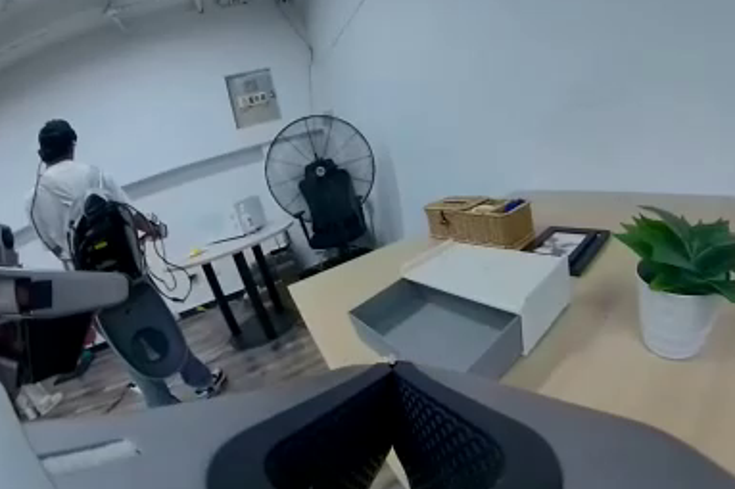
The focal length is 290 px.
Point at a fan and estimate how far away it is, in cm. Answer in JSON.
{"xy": [317, 163], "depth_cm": 216.8}
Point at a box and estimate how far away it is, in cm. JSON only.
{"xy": [432, 303], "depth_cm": 49.9}
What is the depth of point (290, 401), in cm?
7.0
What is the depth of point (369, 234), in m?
2.978
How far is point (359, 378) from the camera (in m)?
0.091
